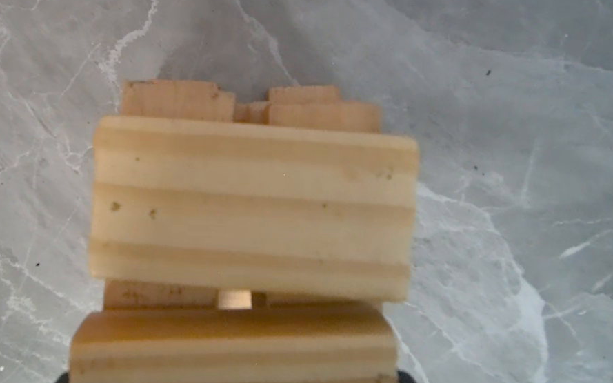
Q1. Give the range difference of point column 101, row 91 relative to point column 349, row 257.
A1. 71 mm.

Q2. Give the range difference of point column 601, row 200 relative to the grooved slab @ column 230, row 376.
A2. 108 mm.

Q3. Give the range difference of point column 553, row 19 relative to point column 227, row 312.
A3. 90 mm.

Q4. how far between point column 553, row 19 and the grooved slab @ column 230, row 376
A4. 170 mm.

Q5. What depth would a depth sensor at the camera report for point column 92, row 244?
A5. 82 mm.

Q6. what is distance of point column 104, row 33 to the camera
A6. 158 mm.

